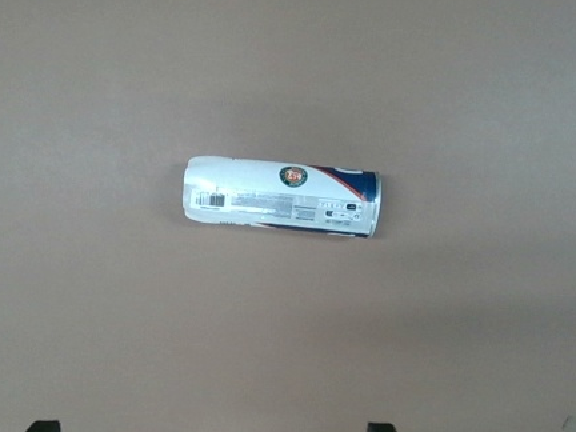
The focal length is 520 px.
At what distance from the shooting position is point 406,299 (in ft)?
2.08

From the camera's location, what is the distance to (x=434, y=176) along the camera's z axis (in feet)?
2.07

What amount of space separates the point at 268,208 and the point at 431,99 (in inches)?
9.32

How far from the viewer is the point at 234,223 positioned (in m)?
0.57

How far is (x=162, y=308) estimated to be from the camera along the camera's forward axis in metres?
0.63

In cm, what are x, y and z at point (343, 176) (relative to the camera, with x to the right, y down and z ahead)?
(5.8, -4.1, 56.5)

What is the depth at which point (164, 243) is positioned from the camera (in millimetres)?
626

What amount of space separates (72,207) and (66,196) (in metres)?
0.01

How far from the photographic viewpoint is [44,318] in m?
0.62

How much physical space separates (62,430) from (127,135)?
38.9cm

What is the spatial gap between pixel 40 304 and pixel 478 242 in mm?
545

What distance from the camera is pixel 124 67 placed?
61.6 centimetres

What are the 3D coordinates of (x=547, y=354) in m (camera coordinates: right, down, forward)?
(0.315, 0.169, 0.642)

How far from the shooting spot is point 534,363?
2.107 ft

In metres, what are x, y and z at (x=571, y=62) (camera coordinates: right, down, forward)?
(0.322, -0.174, 0.629)

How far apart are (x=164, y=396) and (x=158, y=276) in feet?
0.51

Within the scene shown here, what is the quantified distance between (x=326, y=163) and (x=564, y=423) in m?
0.44

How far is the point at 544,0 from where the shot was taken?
626 mm
